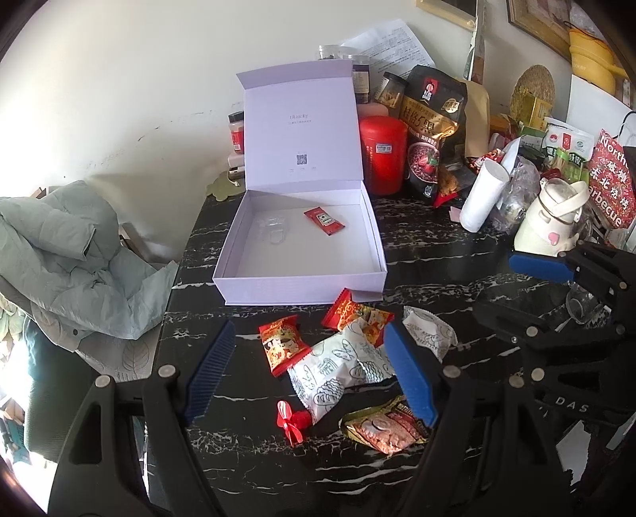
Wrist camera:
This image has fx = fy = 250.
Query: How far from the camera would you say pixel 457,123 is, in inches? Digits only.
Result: 13
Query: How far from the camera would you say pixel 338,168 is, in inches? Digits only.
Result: 17
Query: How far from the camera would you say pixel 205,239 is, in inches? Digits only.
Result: 18
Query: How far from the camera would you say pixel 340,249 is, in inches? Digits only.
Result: 15
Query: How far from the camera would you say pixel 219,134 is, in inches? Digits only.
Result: 22
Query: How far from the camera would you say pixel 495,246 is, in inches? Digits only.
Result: 14
